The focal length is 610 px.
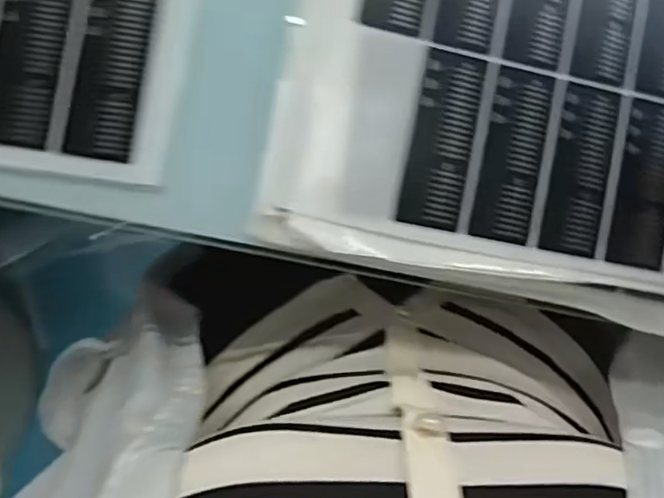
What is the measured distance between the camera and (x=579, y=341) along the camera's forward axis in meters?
0.44

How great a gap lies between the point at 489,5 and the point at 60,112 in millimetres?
226

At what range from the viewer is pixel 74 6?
330 millimetres

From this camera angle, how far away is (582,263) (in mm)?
314

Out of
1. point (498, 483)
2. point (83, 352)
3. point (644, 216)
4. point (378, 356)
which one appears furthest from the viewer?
point (83, 352)

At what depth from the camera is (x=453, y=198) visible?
0.31m

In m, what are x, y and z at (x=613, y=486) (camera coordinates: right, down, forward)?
(0.114, 0.096, 0.241)

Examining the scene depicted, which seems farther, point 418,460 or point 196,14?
point 196,14

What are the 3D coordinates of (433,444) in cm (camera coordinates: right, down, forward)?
(4.5, 8.3, 26.8)

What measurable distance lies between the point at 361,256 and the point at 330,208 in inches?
1.14

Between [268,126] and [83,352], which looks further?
[83,352]

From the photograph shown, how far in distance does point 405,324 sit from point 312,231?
0.12 m

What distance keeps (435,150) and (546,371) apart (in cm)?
18.5

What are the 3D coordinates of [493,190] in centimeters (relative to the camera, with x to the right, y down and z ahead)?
(8.6, -3.1, 31.3)

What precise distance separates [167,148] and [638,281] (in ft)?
0.85

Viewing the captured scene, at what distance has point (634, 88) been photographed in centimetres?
30.7

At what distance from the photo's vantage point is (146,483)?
258 mm

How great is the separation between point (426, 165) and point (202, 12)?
0.14 meters

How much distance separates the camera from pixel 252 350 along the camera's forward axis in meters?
0.45

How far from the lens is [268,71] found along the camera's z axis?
32.5 cm

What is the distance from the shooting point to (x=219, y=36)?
0.33m

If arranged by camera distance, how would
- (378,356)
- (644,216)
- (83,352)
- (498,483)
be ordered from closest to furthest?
(498,483) → (644,216) → (378,356) → (83,352)

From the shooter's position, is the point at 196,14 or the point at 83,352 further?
the point at 83,352
